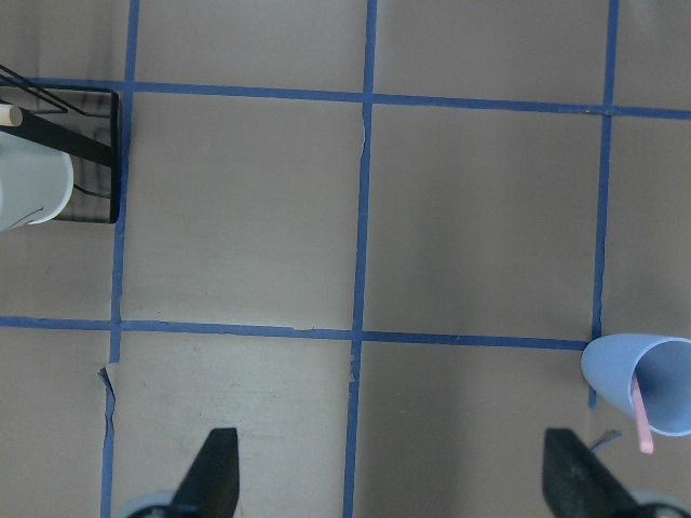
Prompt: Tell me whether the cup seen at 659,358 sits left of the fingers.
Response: Nope.

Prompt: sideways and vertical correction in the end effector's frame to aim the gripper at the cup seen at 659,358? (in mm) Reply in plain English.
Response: The alignment correction needed for the cup seen at 659,358 in the end effector's frame is 275 millimeters to the right and 65 millimeters down.

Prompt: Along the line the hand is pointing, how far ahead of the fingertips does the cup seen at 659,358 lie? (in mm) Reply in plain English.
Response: The forward distance from the fingertips along the gripper's axis to the cup seen at 659,358 is 294 millimeters.

